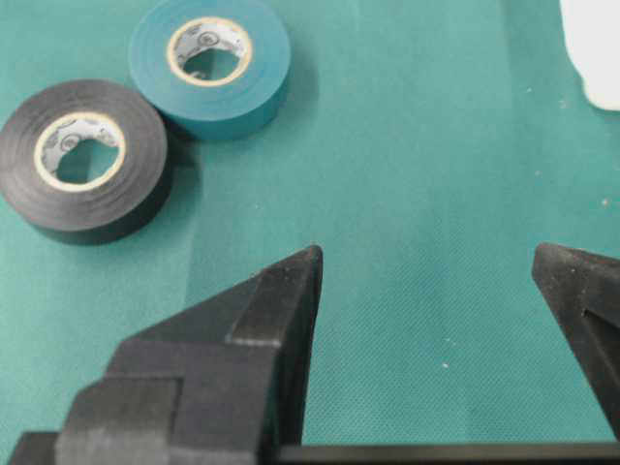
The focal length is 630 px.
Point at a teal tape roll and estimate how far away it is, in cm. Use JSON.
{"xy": [229, 107], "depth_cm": 26.8}
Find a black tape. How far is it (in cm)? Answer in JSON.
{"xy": [102, 213], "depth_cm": 24.7}
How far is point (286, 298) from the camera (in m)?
0.113
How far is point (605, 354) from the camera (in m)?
0.134
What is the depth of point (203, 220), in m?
0.267
